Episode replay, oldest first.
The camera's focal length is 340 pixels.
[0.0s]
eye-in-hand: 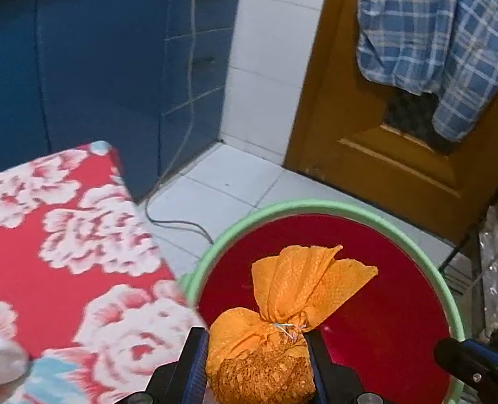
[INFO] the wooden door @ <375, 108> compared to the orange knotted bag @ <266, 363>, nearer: the orange knotted bag
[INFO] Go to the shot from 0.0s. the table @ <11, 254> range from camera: 21.8 centimeters
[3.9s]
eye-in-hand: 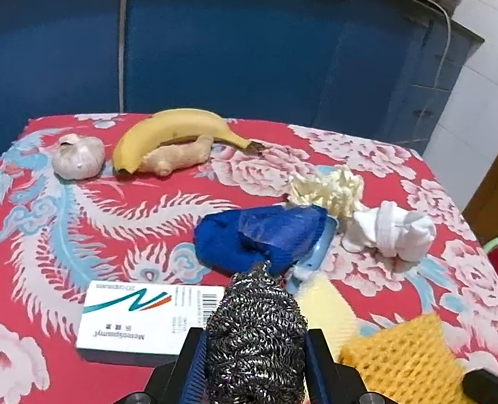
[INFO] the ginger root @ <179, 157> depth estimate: 32.7 centimeters
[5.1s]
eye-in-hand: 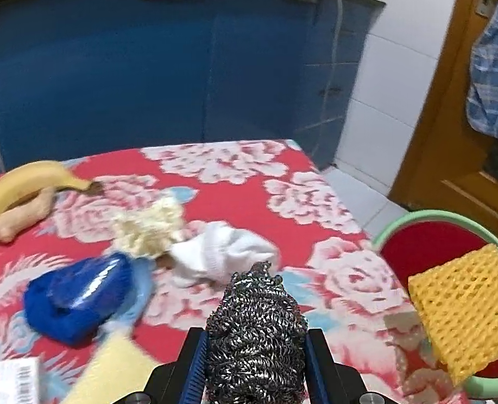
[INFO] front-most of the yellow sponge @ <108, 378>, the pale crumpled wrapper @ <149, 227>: the yellow sponge
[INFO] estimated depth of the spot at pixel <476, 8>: 79.8 centimeters
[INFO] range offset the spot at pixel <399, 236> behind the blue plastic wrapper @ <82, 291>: 18.8 centimeters
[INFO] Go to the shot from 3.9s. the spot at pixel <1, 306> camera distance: 18.6 centimeters
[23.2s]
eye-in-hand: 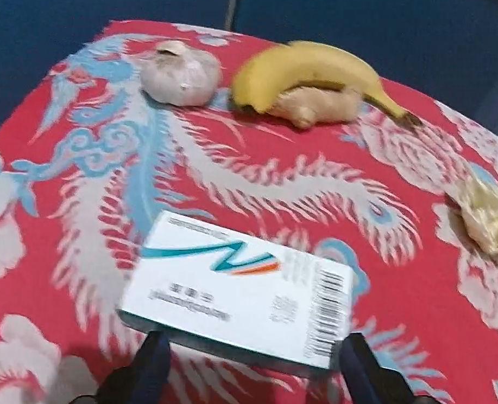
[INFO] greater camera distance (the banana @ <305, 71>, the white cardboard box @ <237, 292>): the banana
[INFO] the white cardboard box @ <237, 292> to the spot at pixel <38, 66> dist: 43.1 centimeters
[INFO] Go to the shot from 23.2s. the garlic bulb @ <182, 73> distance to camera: 20.2 centimeters
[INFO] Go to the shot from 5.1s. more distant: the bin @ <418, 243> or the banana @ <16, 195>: the bin
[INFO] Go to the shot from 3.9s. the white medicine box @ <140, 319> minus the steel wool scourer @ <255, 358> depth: 8.4 centimeters
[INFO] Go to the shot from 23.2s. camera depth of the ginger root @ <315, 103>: 22.4 centimeters
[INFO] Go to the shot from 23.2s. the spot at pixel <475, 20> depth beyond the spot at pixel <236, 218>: 31.6 centimeters
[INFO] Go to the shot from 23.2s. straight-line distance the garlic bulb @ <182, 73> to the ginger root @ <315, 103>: 9.2 centimeters
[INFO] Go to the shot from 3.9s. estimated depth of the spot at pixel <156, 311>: 18.8 centimeters
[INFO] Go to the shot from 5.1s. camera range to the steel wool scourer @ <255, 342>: 10.3 centimeters
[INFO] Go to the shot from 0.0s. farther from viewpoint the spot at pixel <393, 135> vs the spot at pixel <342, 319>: the spot at pixel <393, 135>
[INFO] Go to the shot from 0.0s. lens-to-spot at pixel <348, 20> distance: 92.1 centimeters
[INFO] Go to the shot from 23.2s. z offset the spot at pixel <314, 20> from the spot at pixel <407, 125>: 18.2 centimeters
